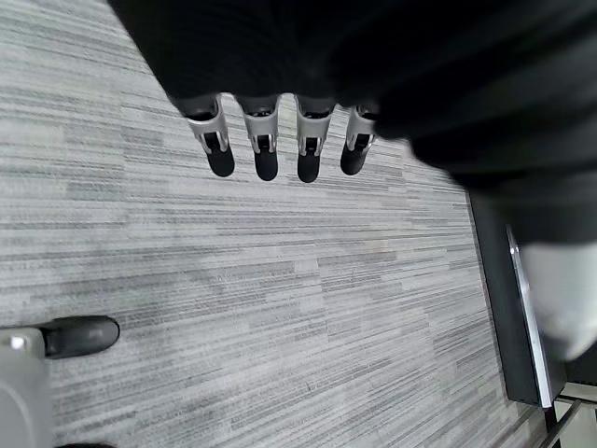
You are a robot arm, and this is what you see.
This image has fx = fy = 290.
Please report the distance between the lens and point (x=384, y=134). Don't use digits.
Three inches
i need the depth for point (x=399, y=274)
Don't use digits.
Forty inches
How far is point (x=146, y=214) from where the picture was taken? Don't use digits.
Twenty-five inches
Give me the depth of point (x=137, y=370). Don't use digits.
Twenty-three inches
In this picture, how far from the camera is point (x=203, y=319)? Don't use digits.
Twenty-six inches
